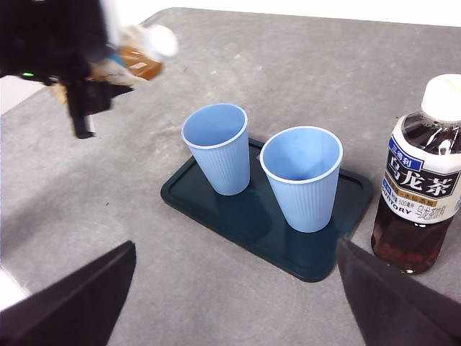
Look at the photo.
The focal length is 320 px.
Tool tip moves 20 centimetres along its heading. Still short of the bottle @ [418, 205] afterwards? No.
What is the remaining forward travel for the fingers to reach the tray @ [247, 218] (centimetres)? 26.5
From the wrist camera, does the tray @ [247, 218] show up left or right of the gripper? right
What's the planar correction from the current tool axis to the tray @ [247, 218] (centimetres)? right by 1.4, then down by 13.5
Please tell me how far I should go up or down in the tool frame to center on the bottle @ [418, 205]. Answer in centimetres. down by 4.5
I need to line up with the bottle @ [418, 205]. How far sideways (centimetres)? right by 14.3
